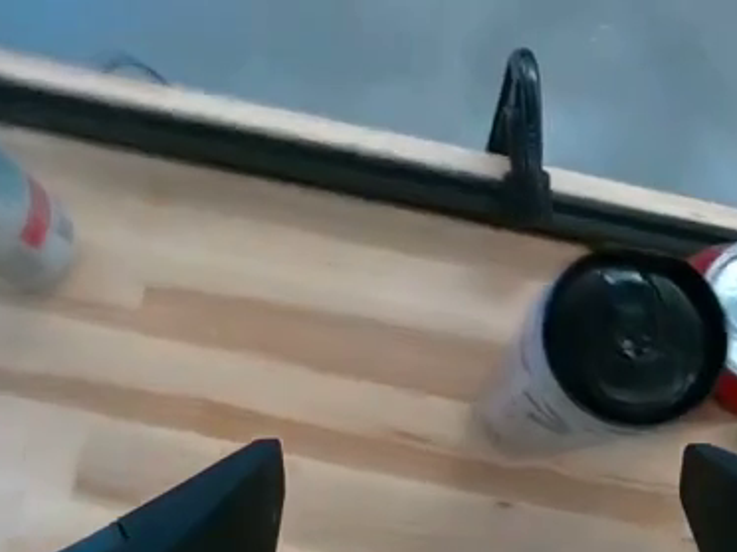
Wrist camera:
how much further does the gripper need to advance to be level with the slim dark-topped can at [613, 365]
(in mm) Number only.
72

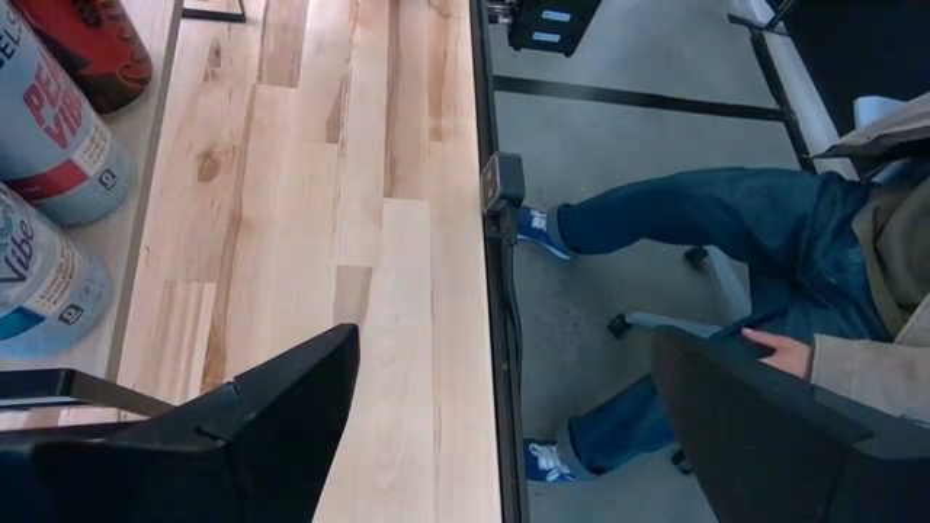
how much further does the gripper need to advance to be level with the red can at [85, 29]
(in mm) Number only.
147

